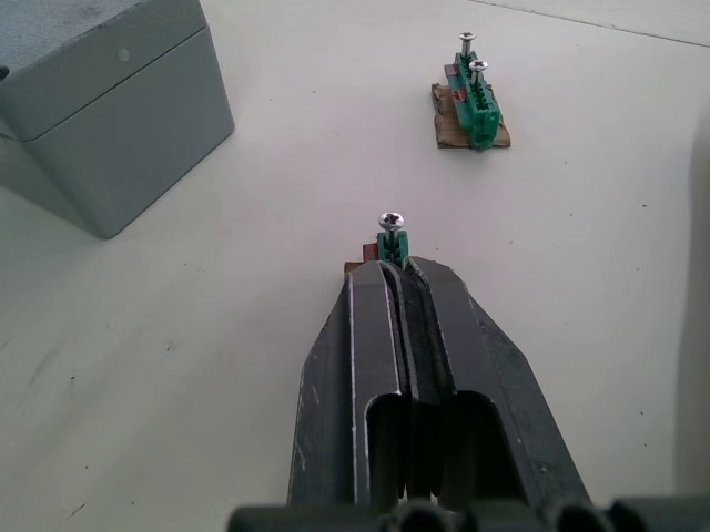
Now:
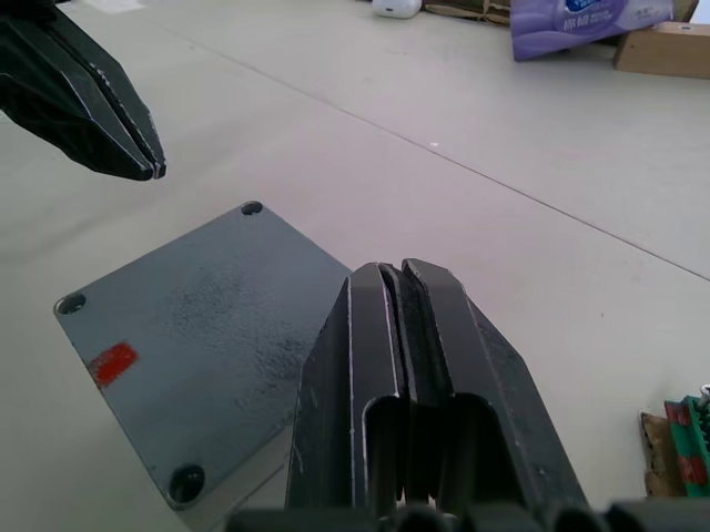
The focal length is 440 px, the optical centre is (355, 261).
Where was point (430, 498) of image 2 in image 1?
on the gripper
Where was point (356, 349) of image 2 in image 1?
on the gripper
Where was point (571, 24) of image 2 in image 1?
out of view
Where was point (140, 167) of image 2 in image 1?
out of view
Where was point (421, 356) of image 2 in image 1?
on the gripper
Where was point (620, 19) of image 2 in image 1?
out of view
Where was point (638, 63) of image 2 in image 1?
out of view
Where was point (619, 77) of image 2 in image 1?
out of view
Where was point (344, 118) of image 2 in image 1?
out of view
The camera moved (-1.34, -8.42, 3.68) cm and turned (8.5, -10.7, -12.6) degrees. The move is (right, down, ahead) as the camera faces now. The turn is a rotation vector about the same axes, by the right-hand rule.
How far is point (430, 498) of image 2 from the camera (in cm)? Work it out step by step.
In image 1: it moves with the camera, so can't triangulate
Depth ≈ 6.5 cm
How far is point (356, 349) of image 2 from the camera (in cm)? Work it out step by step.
In image 1: it moves with the camera, so can't triangulate
Depth ≈ 6.4 cm
